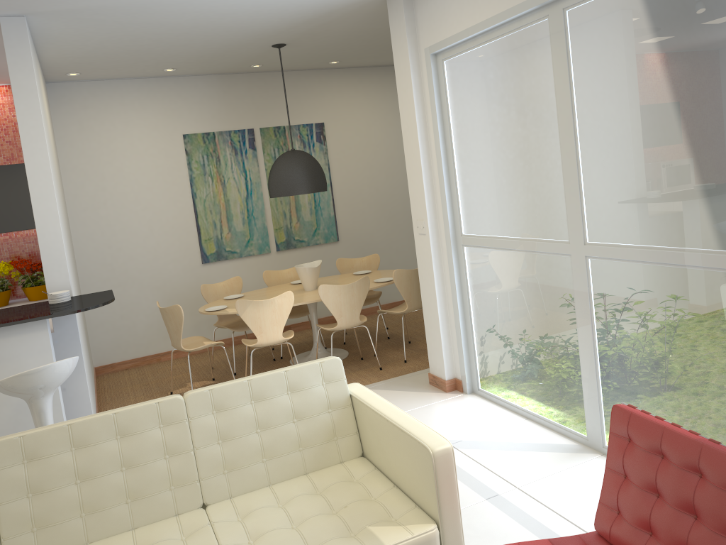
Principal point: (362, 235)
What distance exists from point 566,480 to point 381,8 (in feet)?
12.8

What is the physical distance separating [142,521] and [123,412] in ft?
1.51

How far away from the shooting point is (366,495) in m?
2.74

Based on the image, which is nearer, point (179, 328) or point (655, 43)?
point (655, 43)

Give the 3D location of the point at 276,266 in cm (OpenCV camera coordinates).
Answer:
(-106, 38, 769)

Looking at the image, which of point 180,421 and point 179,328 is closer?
point 180,421

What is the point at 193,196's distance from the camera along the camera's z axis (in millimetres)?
7238

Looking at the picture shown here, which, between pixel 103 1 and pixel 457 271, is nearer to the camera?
pixel 103 1

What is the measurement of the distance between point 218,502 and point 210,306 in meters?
3.51

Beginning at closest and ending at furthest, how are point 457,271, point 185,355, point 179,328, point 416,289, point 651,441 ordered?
point 651,441 < point 457,271 < point 179,328 < point 416,289 < point 185,355

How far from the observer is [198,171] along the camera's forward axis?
23.8 ft

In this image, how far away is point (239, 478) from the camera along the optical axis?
286cm

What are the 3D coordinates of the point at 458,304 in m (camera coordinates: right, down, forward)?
(0.74, 0.54, 4.90)

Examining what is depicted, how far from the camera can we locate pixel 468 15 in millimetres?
4209

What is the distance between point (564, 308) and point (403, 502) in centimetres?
178

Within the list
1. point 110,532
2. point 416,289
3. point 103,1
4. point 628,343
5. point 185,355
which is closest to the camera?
point 110,532

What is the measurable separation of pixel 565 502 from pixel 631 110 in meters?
2.05

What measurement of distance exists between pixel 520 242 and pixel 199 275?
4343 mm

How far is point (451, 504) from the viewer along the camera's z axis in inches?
96.6

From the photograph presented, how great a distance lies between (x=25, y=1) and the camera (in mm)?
4057

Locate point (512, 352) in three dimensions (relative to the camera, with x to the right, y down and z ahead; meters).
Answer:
(1.06, 0.83, 4.45)

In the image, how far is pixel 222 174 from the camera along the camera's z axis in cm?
736

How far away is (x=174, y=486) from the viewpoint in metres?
2.77
